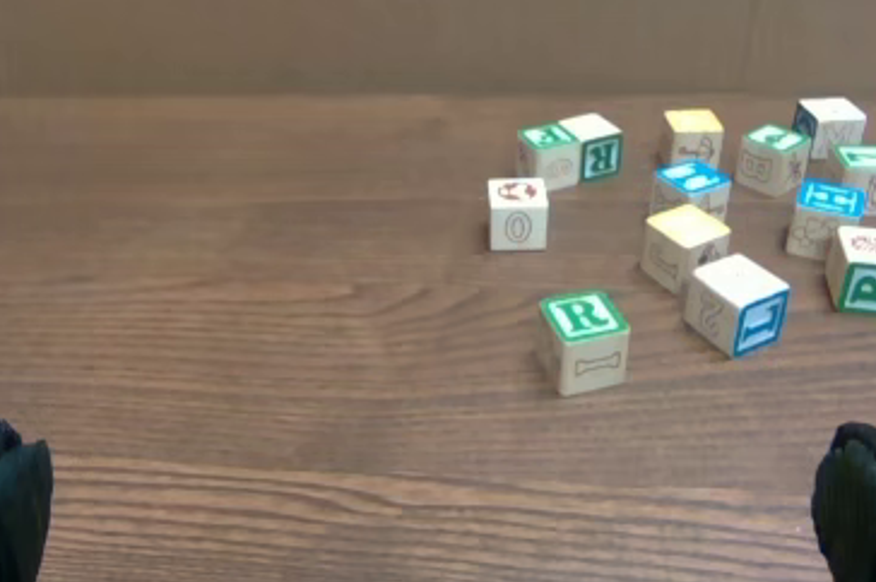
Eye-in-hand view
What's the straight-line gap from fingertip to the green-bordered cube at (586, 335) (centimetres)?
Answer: About 23.7 cm from the green-bordered cube at (586, 335).
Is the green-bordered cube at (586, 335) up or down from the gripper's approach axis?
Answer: Move the gripper down.
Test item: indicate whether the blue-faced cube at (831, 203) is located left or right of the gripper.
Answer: For the blue-faced cube at (831, 203), it's right.
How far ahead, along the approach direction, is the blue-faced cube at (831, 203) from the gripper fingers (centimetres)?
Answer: About 28.0 cm.
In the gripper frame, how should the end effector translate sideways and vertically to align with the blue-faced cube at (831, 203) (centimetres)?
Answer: Go 21.6 cm right and 10.7 cm down.
